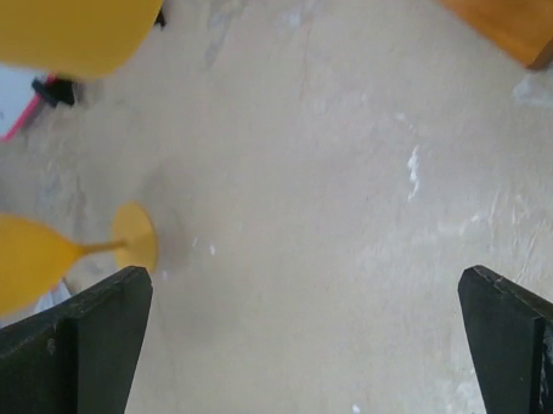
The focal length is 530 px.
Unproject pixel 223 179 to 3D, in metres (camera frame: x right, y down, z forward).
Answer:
(-0.040, -0.021, 0.408)

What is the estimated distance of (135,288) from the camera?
0.14 metres

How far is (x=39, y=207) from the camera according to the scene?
62.5 centimetres

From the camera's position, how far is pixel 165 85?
0.45 metres

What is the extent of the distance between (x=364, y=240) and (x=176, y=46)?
228 mm

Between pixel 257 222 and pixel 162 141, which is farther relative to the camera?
pixel 162 141

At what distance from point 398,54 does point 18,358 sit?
26.4 cm

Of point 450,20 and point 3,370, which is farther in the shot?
point 450,20

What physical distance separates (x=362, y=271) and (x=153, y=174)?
0.735ft

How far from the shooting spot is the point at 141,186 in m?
0.48

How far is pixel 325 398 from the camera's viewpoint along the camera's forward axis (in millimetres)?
357

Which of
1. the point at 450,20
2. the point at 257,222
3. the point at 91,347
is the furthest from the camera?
the point at 257,222

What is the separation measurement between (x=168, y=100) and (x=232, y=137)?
83mm

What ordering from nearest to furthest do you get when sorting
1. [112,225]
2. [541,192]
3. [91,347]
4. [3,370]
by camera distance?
[3,370], [91,347], [541,192], [112,225]

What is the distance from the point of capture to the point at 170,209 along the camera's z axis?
0.46 metres

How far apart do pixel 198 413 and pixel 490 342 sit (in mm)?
380

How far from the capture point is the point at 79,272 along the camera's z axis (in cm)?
57.4

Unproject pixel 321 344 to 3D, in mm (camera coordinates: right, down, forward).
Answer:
(31, 94, 356)

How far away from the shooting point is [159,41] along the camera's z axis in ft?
1.47

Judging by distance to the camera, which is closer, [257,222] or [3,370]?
[3,370]

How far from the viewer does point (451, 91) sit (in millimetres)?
279

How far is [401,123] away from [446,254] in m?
0.08

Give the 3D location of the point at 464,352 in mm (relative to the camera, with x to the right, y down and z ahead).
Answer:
(105, 81, 285)
